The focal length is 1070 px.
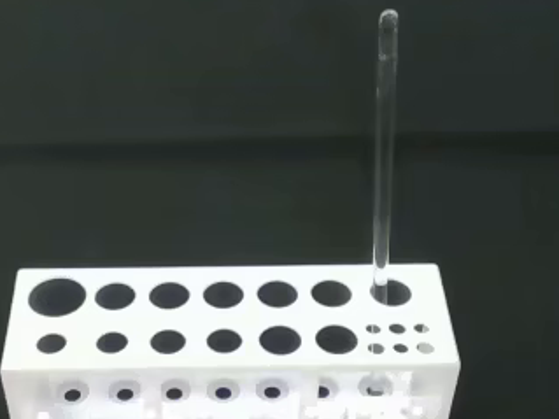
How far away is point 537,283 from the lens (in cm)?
70.3

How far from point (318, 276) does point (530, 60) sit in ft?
1.332

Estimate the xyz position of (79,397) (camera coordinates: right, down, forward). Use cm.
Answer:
(-10.3, 9.7, 54.4)

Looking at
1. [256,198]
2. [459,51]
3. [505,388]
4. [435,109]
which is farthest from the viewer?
[459,51]

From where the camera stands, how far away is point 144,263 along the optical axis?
0.702 metres

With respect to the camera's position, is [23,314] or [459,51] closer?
[23,314]

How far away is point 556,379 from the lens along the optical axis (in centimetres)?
64.2

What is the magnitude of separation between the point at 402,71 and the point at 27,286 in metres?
0.424

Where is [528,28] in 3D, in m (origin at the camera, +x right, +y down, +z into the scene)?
(0.211, -0.153, 0.936)

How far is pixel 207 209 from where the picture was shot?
0.745 m

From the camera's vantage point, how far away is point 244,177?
773 mm

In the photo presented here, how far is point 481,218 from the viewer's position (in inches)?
29.51

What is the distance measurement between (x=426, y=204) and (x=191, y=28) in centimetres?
28.6

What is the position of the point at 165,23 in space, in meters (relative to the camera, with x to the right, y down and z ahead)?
(-0.098, -0.160, 0.926)

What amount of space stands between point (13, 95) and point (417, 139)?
1.039ft

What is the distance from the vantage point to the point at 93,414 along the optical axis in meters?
0.536

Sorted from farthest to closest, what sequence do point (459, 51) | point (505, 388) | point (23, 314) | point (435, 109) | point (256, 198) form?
point (459, 51)
point (435, 109)
point (256, 198)
point (505, 388)
point (23, 314)

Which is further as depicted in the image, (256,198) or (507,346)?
(256,198)

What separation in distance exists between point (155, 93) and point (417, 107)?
0.206 meters

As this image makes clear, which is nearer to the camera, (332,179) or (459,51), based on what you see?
(332,179)

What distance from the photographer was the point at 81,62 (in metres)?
0.878

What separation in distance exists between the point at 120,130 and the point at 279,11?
0.216m

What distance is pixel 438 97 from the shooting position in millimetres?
856
